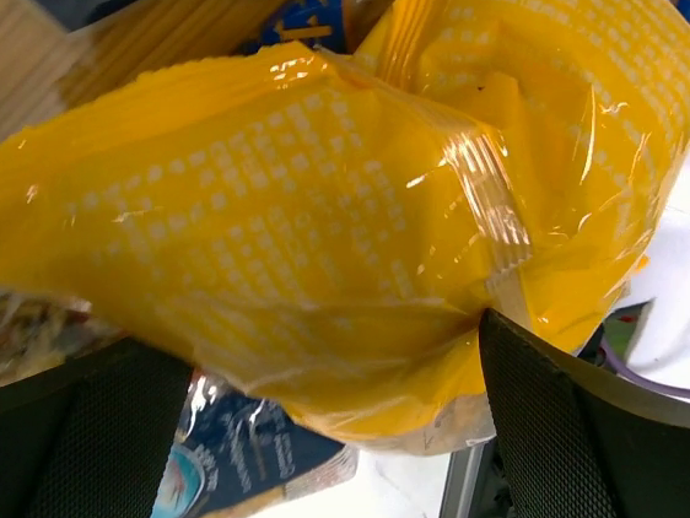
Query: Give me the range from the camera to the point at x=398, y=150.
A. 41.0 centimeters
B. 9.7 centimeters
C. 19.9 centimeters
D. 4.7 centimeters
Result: B
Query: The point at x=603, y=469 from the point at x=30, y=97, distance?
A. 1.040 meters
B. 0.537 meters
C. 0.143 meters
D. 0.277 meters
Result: C
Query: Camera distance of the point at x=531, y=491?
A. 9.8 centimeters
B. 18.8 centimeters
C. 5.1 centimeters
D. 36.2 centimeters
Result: A
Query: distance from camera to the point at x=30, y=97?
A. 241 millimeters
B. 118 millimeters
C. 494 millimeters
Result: B
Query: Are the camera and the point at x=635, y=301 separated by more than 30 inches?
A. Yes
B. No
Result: B
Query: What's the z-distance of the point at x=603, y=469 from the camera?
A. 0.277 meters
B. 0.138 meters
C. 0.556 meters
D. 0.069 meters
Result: D
